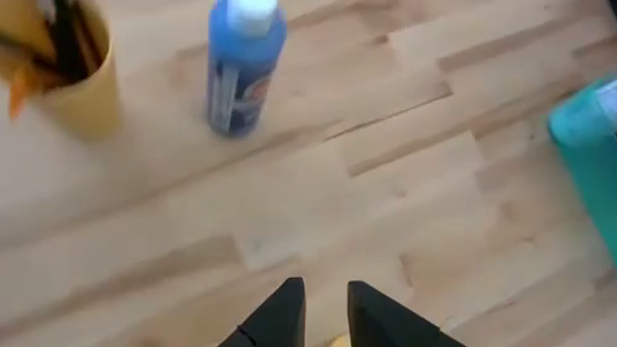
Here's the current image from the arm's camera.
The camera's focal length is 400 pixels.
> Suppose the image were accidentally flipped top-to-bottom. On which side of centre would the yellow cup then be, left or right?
left
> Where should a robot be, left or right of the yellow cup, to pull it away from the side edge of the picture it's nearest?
right
